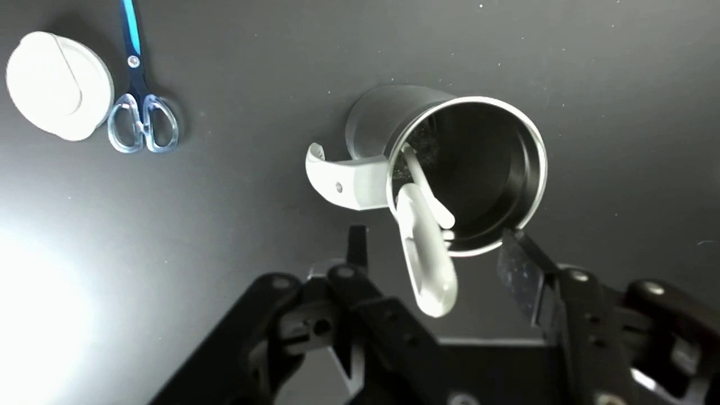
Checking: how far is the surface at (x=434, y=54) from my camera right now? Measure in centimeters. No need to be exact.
42 centimeters

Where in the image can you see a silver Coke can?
There isn't a silver Coke can in this view.

